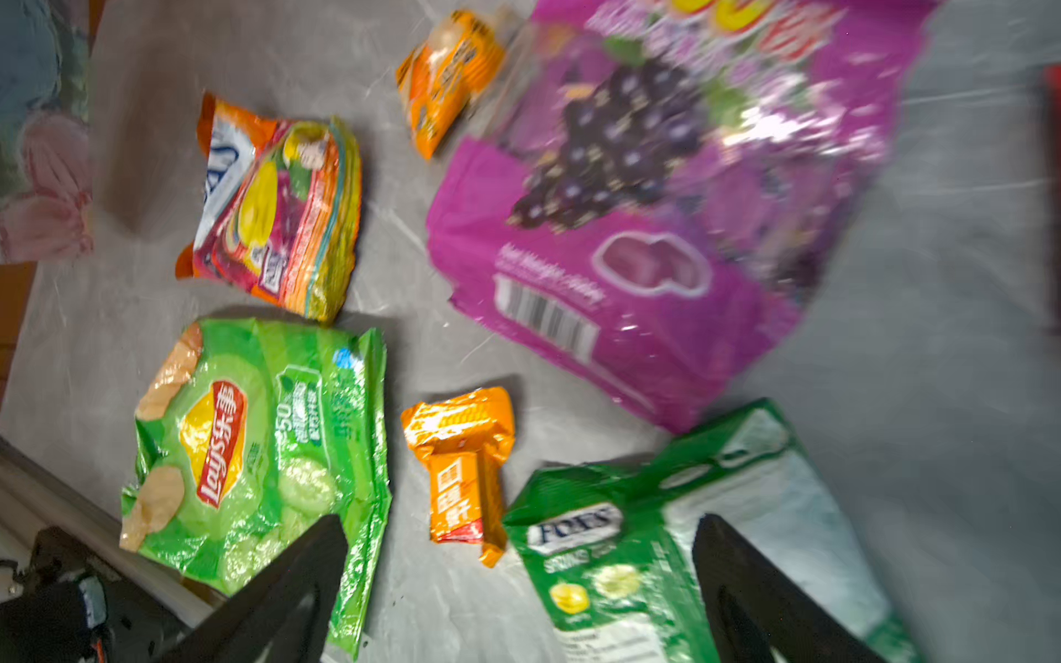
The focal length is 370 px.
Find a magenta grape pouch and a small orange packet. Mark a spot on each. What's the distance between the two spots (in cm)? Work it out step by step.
Magenta grape pouch: at (639, 217), depth ≈ 13.8 cm
Small orange packet: at (462, 431), depth ≈ 20.4 cm
Offset in the image plane ≈ 11.9 cm
Depth offset = 20.4 - 13.8 = 6.6 cm
Total distance = √(offset in the image plane² + depth offset²) = √(11.9² + 6.6²) = 13.6 cm
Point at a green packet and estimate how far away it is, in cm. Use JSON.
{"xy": [598, 523], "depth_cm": 16.4}
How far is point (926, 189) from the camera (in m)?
0.154
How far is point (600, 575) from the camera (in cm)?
15.2
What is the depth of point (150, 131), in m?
0.370
